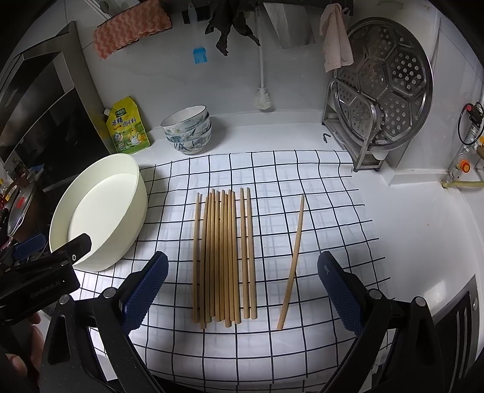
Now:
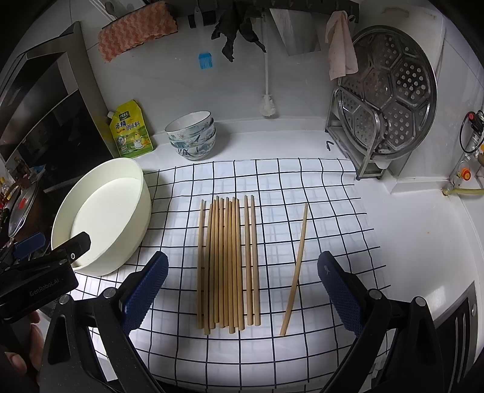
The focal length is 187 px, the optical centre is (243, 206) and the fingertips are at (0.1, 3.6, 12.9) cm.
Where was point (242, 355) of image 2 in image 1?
[239, 349]
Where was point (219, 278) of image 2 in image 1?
[215, 271]
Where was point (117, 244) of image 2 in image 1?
[113, 238]
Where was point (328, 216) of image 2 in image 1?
[325, 207]
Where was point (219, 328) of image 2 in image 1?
[215, 322]
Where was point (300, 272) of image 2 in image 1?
[297, 265]
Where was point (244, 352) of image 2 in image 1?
[240, 346]
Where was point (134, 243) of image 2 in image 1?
[130, 237]
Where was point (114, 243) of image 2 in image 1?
[110, 238]
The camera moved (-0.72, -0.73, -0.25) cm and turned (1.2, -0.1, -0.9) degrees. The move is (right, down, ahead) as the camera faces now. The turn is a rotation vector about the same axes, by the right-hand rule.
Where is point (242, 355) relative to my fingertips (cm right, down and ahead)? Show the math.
Match in image 1: (239, 349)
Lens distortion: too large to triangulate
Depth ≈ 20.4 cm
Right of the camera ≈ -0.1 cm
Down from the camera ≈ 21.3 cm
From the fingertips = (right, down, depth) − fingertips = (-0.1, 21.3, 20.4) − (0.1, 3.6, 12.9) = (-0.2, 17.7, 7.5) cm
Between the fingers? no
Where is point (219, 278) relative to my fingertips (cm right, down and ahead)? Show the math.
Match in image 1: (215, 271)
Lens distortion: small
Without the rotation = (215, 271) rotated by (-1.2, 0.1, 0.9) degrees = (214, 275)
Shift in x = 214 − 219 = -5 px, too small to triangulate
Depth ≈ 27.7 cm
Right of the camera ≈ -3.7 cm
Down from the camera ≈ 11.3 cm
From the fingertips = (right, down, depth) − fingertips = (-3.7, 11.3, 27.7) − (0.1, 3.6, 12.9) = (-3.8, 7.7, 14.8) cm
Between the fingers? no
